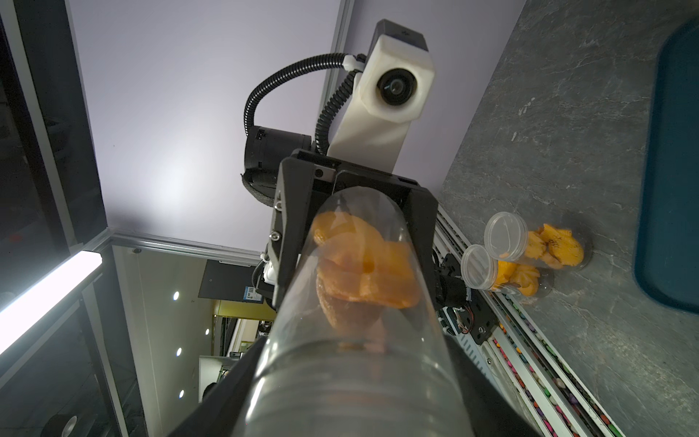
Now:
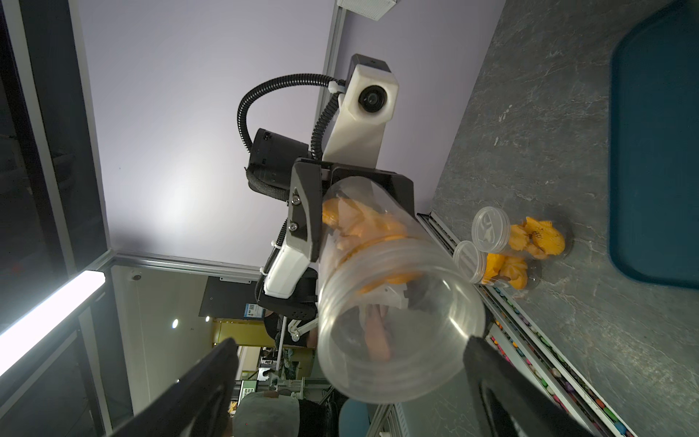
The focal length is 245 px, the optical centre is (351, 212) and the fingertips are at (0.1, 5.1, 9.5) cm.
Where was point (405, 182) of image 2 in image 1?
[429, 203]
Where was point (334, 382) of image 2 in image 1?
out of view
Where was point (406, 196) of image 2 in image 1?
[425, 223]
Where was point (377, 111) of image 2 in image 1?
[401, 104]
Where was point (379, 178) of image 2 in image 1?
[394, 191]
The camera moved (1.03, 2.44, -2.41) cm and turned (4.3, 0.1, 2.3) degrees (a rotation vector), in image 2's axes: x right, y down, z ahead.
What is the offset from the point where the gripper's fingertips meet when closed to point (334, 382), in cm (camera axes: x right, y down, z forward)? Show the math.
Match in image 1: out of view, so can't triangulate
Estimated depth ≈ 9.6 cm
Right of the camera ≈ -0.7 cm
Down from the camera ≈ 6.2 cm
Offset = (right, down, depth) - fingertips = (-0.7, 6.2, 9.6) - (0.1, 5.1, 9.5) = (-0.8, 1.1, 0.1) cm
Would closing now pinch that exact spot? maybe
